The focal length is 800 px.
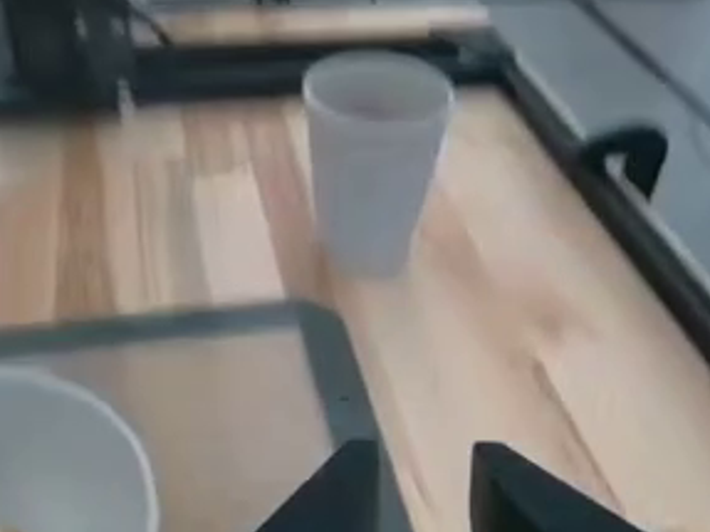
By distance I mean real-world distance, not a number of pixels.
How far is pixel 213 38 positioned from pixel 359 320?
35.8cm

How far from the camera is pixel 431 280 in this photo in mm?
496

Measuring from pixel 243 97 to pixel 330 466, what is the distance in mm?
594

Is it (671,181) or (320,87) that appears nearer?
(320,87)

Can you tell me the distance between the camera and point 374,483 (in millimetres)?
92

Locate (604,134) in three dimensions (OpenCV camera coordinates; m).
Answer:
(0.178, -0.092, 0.584)

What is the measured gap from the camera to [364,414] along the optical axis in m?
0.407

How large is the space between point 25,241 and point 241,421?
203 mm

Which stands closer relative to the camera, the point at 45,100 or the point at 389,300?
the point at 389,300

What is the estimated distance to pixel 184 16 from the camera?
760 mm

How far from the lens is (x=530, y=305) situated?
0.482m

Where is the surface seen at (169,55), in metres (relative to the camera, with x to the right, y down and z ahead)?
(-0.153, -0.171, 0.676)

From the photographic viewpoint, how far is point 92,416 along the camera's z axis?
304 millimetres

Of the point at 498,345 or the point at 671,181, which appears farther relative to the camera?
the point at 671,181

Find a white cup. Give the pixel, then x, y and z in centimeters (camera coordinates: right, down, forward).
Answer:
[379,147], at (1.3, -6.2, 43.3)

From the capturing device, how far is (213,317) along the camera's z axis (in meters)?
0.458

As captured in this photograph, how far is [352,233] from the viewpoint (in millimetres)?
479

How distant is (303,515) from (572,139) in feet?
1.846
